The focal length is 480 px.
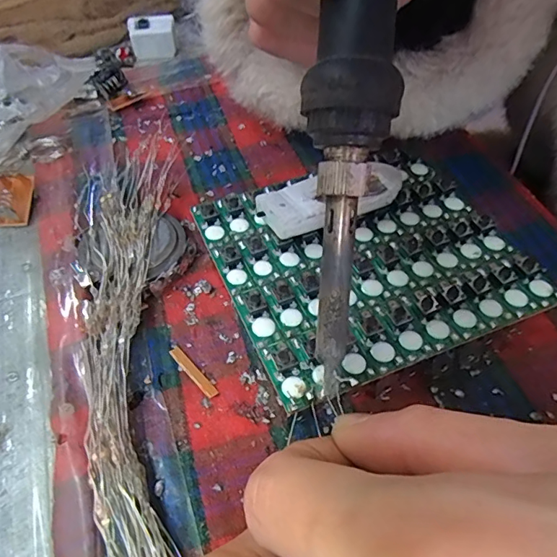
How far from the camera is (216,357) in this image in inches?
6.14

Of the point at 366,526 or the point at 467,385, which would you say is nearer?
the point at 366,526

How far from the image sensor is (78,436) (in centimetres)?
13.4

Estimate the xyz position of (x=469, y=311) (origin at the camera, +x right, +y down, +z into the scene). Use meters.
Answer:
(0.058, 0.011, 0.151)

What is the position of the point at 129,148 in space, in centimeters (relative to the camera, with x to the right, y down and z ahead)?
(-7.1, -6.1, 23.0)

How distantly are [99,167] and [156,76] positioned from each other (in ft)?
0.278

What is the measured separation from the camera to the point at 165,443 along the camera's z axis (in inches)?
5.36

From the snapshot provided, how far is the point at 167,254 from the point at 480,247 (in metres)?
0.108

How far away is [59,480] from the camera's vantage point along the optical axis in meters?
0.127

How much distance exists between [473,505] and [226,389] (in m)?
0.099

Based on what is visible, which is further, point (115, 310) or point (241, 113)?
point (241, 113)

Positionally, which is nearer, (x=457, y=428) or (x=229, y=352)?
(x=457, y=428)

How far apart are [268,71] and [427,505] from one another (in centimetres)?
18.6

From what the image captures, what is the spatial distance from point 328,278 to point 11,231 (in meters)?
0.146

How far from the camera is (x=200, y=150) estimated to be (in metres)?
0.231

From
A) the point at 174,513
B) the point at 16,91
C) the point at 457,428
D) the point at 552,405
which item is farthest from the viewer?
the point at 16,91

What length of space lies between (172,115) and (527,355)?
19.4cm

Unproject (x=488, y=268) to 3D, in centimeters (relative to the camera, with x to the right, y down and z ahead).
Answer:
(6.8, -0.3, 16.1)

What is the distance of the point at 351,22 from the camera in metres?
0.114

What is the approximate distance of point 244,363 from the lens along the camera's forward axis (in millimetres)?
155

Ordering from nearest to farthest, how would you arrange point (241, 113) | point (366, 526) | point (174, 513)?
point (366, 526)
point (174, 513)
point (241, 113)

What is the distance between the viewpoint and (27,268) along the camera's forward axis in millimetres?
184

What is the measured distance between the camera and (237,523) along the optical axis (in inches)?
4.84
